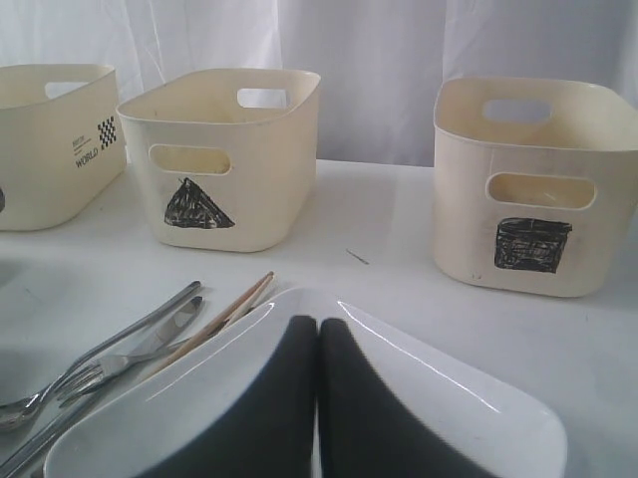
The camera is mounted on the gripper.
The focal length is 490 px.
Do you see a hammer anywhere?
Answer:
Nope.
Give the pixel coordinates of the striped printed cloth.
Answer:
No striped printed cloth visible.
Find a white plate and give the pixel.
Answer:
449,397
